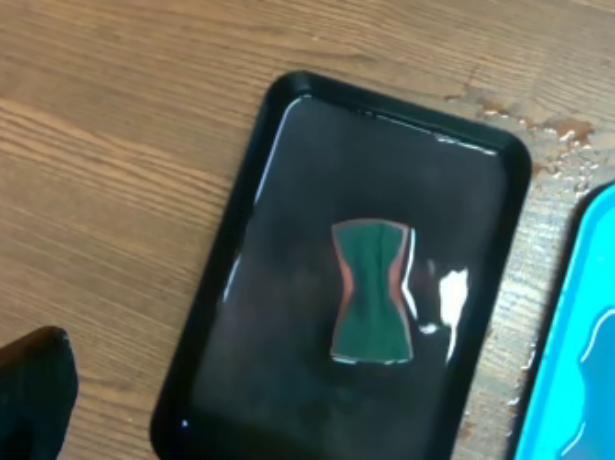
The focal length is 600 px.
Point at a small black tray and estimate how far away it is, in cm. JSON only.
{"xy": [270, 314], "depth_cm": 41.9}
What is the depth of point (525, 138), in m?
0.436
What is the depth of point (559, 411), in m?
0.399
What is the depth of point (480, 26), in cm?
45.4
